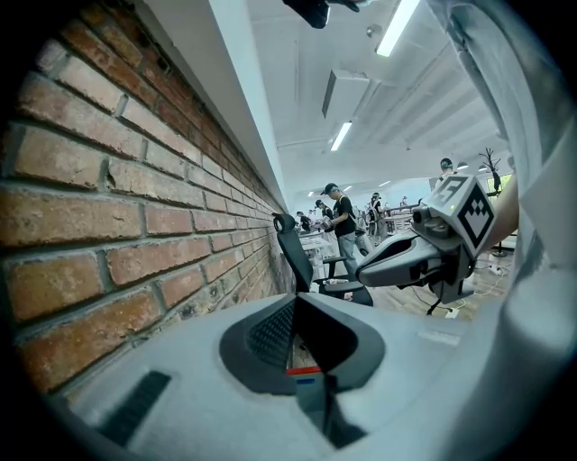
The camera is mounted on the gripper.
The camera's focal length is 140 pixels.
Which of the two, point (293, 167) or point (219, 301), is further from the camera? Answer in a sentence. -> It's point (293, 167).
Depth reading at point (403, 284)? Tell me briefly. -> Depth: 13.1 centimeters.
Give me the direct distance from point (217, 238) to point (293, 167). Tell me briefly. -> ~412.7 centimeters
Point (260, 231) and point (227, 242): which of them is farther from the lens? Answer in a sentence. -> Point (260, 231) is farther.
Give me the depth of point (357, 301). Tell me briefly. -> Looks like 80.5 centimeters.
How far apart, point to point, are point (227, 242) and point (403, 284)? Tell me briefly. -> 44.0 centimeters or so.
